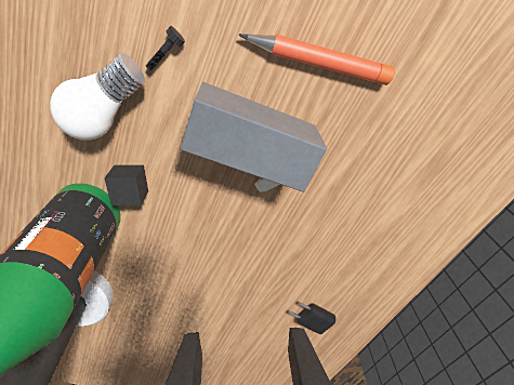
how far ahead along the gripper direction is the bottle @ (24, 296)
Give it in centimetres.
around 8.3 centimetres
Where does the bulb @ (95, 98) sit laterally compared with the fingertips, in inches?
left: 4.0 inches
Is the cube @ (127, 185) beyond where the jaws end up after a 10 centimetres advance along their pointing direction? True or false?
true
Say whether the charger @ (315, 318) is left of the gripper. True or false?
false
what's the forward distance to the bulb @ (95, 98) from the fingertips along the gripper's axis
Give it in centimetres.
around 18.8 centimetres
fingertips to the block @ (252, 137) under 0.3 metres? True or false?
true
